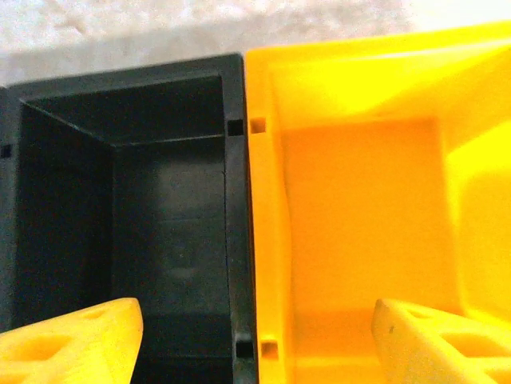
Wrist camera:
Q: Can you see if the yellow-orange bin at (380, 136) is left of the fingertips?
A: no
Q: Left or right of the gripper: the black bin at (124, 168)?
A: Looks like left.
Q: How far should the fingers shift up or down, in the wrist frame, to be in line with the yellow-orange bin at (380, 136) in cm?
A: I'd say 2.0 cm up.
